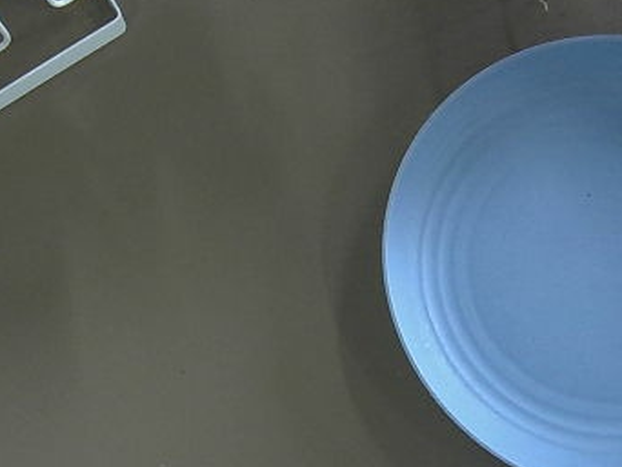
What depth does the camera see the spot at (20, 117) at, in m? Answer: 0.454 metres
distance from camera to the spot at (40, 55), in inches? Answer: 18.2 inches
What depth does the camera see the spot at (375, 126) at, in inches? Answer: 17.8 inches
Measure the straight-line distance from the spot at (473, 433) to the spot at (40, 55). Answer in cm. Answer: 30.1 centimetres
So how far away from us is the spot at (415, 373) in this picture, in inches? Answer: 16.6 inches
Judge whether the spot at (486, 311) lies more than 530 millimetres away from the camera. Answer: nope
